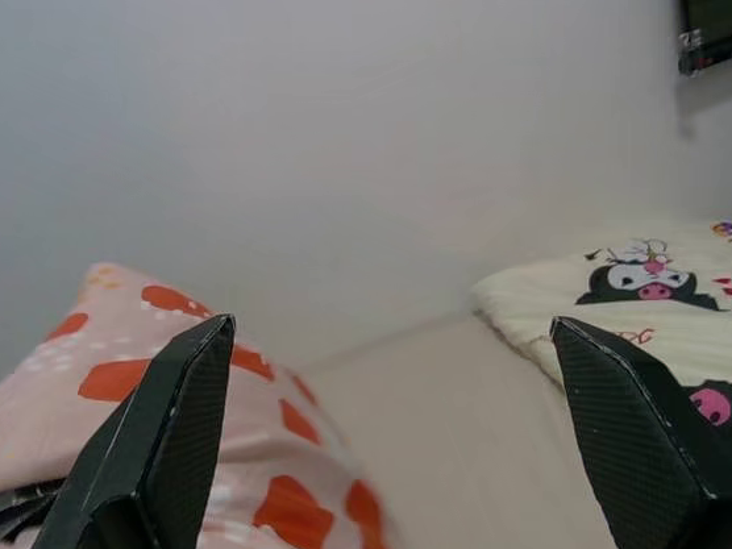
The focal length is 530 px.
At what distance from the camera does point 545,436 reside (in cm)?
72.8

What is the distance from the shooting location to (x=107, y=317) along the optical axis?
0.395 m

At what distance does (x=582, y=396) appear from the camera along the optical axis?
0.336ft

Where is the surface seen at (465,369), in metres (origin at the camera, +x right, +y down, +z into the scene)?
(0.169, 0.161, 0.906)

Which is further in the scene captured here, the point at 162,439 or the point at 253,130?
the point at 253,130

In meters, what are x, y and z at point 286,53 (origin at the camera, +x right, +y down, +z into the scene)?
(-0.134, -0.372, 0.872)

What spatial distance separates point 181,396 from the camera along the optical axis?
0.264ft

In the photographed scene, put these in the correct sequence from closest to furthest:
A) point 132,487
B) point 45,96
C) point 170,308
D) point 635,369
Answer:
point 132,487 → point 635,369 → point 170,308 → point 45,96

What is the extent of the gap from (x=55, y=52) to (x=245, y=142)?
330 millimetres

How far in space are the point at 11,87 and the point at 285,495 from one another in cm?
86.4

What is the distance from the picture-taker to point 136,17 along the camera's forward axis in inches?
32.54

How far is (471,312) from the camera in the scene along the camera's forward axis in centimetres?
106.3

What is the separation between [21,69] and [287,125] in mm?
436

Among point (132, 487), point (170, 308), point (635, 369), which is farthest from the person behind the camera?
point (170, 308)

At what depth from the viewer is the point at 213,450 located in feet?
0.309

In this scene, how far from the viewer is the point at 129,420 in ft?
0.248

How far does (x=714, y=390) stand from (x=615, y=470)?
1.997ft

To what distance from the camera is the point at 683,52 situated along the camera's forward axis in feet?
3.041

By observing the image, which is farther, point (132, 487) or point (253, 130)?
point (253, 130)

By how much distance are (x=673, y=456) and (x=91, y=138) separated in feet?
3.209

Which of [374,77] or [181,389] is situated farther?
[374,77]

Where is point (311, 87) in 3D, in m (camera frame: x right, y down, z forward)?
(-0.094, -0.320, 0.894)

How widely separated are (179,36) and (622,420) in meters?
0.929
